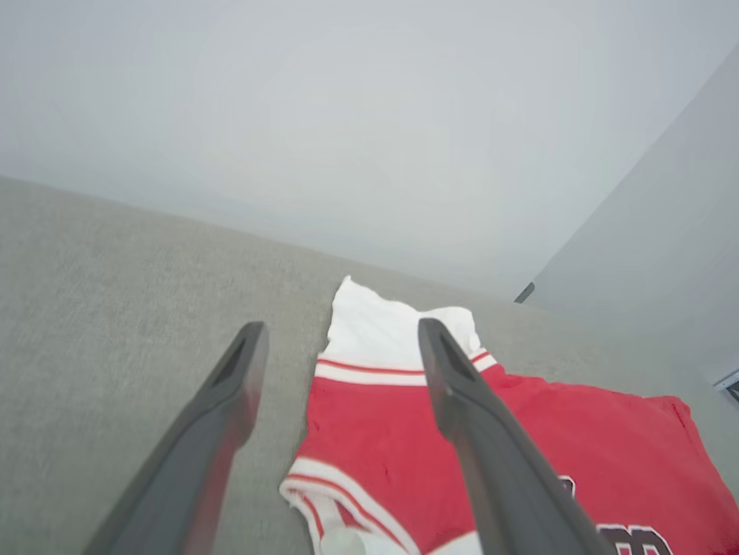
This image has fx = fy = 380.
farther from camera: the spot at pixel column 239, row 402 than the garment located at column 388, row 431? No
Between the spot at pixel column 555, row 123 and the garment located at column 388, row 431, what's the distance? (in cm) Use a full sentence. Between the spot at pixel column 555, row 123 and the garment located at column 388, row 431, the distance is 47 centimetres.
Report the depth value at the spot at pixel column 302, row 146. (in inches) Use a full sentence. The spot at pixel column 302, row 146 has a depth from the camera of 19 inches.
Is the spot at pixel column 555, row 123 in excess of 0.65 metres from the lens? No
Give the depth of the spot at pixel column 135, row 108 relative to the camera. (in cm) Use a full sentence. Measured from the camera, the spot at pixel column 135, row 108 is 43 centimetres away.
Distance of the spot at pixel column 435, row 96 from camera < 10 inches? No
